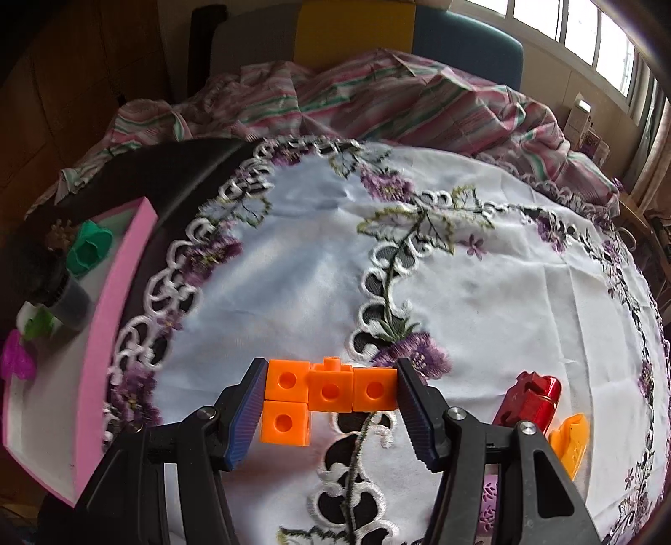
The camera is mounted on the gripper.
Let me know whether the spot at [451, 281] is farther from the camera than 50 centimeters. Nope.
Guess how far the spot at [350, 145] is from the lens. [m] 0.334
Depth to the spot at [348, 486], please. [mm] 110
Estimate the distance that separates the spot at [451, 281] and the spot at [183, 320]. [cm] 22.0
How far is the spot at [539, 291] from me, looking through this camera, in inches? 8.0
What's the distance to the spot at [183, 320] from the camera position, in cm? 16.8
